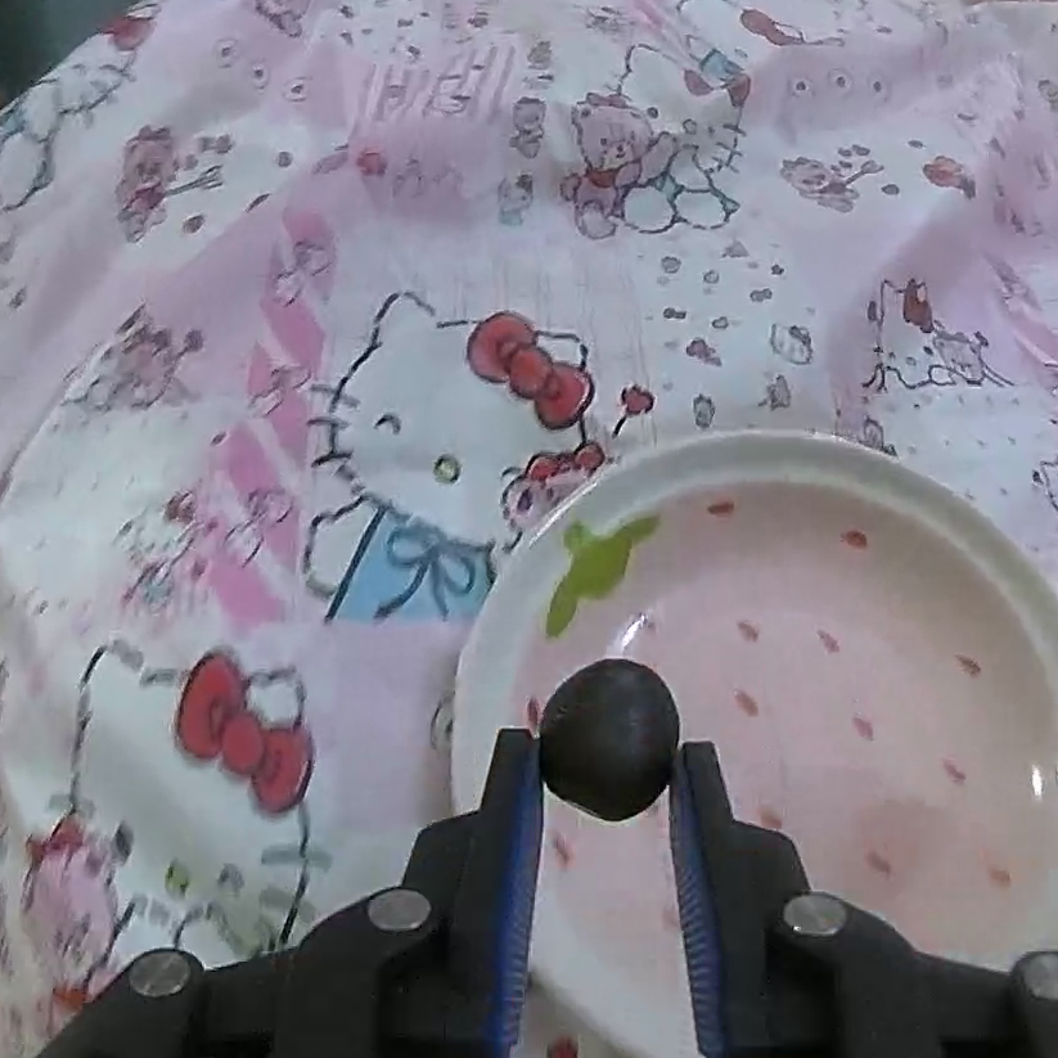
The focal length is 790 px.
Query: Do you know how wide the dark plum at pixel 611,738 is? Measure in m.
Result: roughly 0.022 m
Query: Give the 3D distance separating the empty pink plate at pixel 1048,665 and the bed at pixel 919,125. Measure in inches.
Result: roughly 11.6 in
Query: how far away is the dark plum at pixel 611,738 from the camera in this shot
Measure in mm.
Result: Approximately 117 mm.
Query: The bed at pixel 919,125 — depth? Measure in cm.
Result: The depth is 35.4 cm.
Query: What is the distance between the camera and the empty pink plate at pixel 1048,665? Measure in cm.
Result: 23.0 cm.
